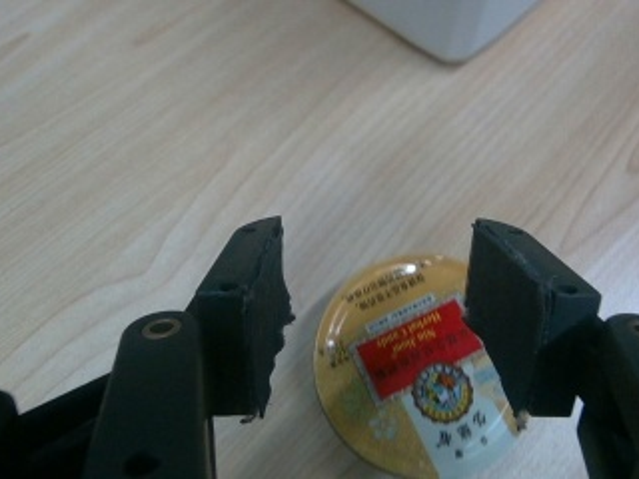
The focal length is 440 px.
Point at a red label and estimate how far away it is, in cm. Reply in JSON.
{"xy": [432, 340], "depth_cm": 13.6}
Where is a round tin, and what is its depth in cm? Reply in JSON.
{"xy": [410, 388], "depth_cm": 13.1}
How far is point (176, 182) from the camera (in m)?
0.194
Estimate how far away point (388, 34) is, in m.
0.217
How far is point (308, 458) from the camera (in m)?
0.149
